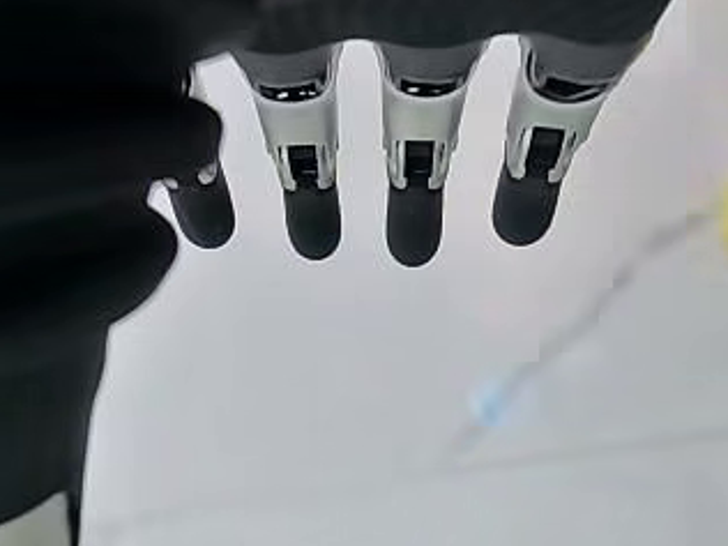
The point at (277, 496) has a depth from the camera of 58.3 cm.
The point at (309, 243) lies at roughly 19.6 cm from the camera.
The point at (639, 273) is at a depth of 58.0 cm.
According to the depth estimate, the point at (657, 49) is 58.5 cm from the camera.
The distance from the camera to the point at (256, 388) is 59.5 cm.
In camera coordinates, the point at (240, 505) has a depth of 58.5 cm.
